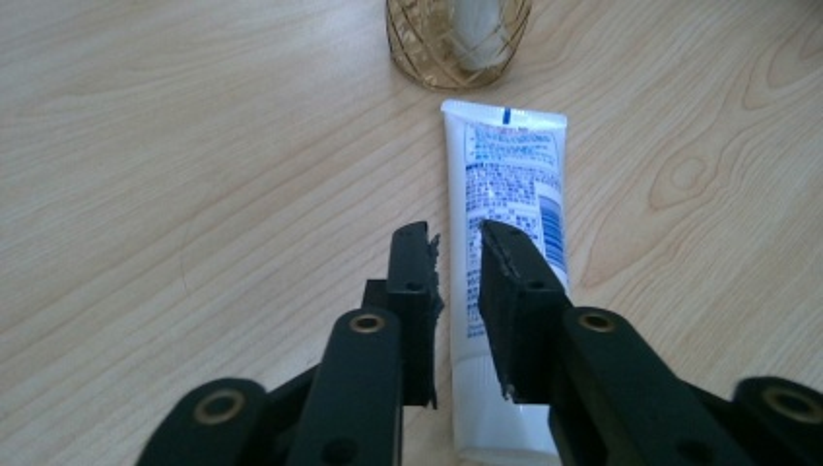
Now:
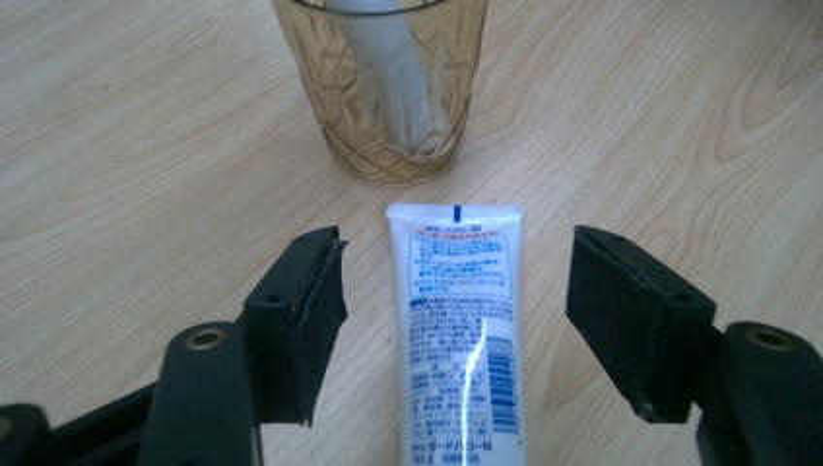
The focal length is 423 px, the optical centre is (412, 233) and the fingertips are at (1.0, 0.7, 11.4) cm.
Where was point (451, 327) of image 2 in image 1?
[506, 184]
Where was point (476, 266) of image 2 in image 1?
[527, 149]
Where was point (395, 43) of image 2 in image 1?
out of view
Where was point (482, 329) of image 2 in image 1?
[535, 189]
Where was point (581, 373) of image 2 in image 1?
[615, 261]
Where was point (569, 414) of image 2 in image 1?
[604, 293]
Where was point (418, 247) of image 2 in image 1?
[472, 131]
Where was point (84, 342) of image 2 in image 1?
[142, 185]
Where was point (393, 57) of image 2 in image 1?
out of view
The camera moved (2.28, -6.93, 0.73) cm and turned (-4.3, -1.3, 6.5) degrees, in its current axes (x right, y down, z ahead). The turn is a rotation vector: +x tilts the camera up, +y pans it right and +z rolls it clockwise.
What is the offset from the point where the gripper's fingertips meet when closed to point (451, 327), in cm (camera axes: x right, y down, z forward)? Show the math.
In image 1: (506, 184)
Lens distortion: small
With the camera's turn undone = (506, 184) rotated by (4.3, 1.3, -6.5) degrees = (509, 140)
Shift in y = 140 - 327 = -187 px
Pixels from centre = 140 - 233 = -93 px
Depth = (focal length * move down - pixels from centre * move ahead) / shift = (423 * (-6.93) - (-93) * 0.73) / (-187) = (-2931.39 - (-67.89)) / (-187) = -2863.5 / (-187) = 15.3 cm
Right of the camera = (x - centre x) * depth / focal length = (451 - 412) * 15.3 / 423 = 1.4 cm
Down from the camera = (y - centre y) * depth / focal length = (327 - 233) * 15.3 / 423 = 3.4 cm
From the fingertips = (right, down, depth) - fingertips = (1.4, 3.4, 15.3) - (1.0, 0.7, 11.4) = (0.4, 2.7, 3.9) cm
If I closed now, would that point be between the fingertips? no
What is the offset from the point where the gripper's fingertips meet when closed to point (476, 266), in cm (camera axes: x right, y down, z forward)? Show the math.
In image 1: (527, 149)
Lens distortion: small
With the camera's turn undone = (527, 149) rotated by (4.3, 1.3, -6.5) degrees = (527, 101)
Shift in y = 101 - 266 = -165 px
Pixels from centre = 101 - 233 = -132 px
Depth = (focal length * move down - pixels from centre * move ahead) / shift = (423 * (-6.93) - (-132) * 0.73) / (-165) = (-2931.39 - (-96.36)) / (-165) = -2835.03 / (-165) = 17.2 cm
Right of the camera = (x - centre x) * depth / focal length = (476 - 412) * 17.2 / 423 = 2.6 cm
Down from the camera = (y - centre y) * depth / focal length = (266 - 233) * 17.2 / 423 = 1.3 cm
From the fingertips = (right, down, depth) - fingertips = (2.6, 1.3, 17.2) - (1.0, 0.7, 11.4) = (1.6, 0.6, 5.8) cm
If I closed now, would that point be between the fingertips? no
